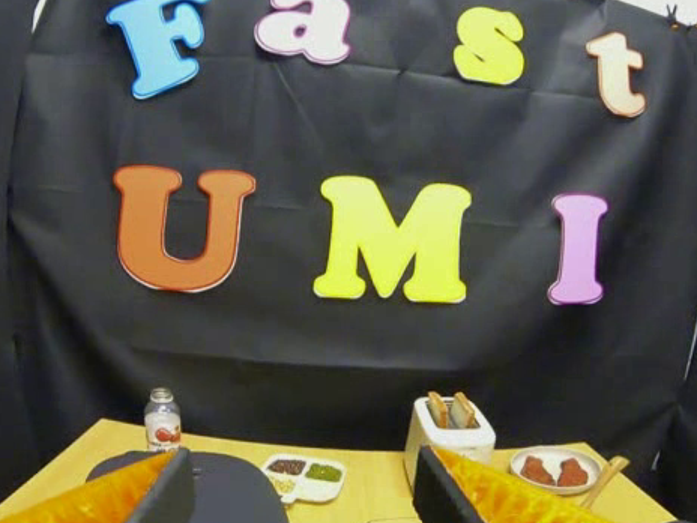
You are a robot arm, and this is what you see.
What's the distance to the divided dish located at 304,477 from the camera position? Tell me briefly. The divided dish located at 304,477 lies at roughly 0.760m from the camera.
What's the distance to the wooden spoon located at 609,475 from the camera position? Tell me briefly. The wooden spoon located at 609,475 lies at roughly 0.528m from the camera.
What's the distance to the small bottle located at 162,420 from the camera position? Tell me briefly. The small bottle located at 162,420 lies at roughly 0.698m from the camera.
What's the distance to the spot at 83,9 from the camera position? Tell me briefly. The spot at 83,9 lies at roughly 0.896m from the camera.
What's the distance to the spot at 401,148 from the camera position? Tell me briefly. The spot at 401,148 lies at roughly 0.999m from the camera.
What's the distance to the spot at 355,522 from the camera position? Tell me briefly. The spot at 355,522 lies at roughly 0.643m from the camera.
